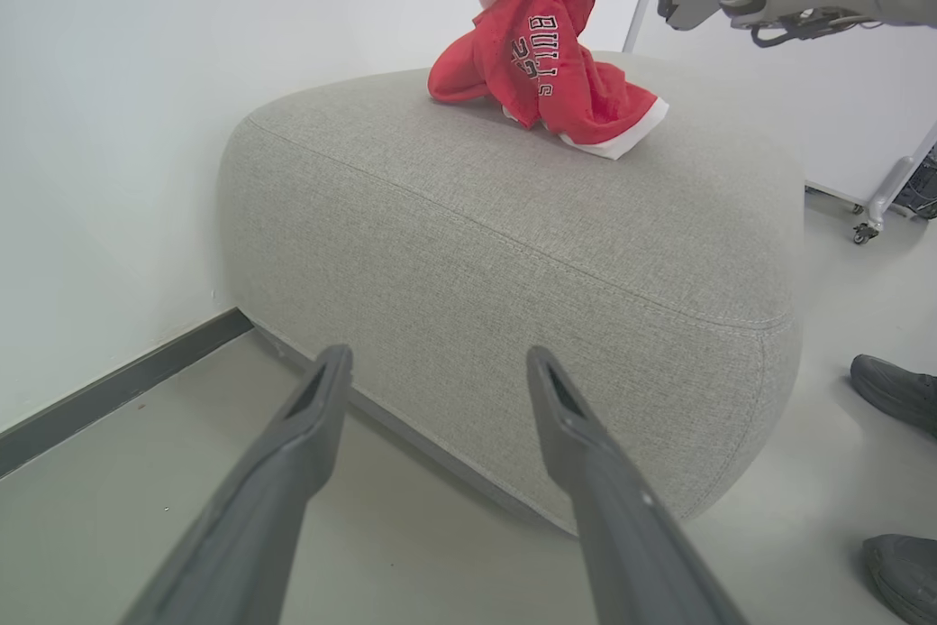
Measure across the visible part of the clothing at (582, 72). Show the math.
Physical span ≈ 18.3 cm
Edge pixels: (467, 33), (663, 101)
Span in pixels = √((663 − 467)² + (101 − 33)²) = 207 px
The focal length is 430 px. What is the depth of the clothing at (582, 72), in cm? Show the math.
Distance from the camera = focal length × physical span / span in pixels = 430 × 18.3 / 207 = 38.0 cm
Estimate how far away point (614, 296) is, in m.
0.288
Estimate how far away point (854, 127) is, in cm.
119.1
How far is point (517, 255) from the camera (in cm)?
30.8
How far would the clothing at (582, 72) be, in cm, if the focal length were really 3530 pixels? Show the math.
Distance from the camera = focal length × physical span / span in pixels = 3530 × 18.3 / 207 = 312.1 cm
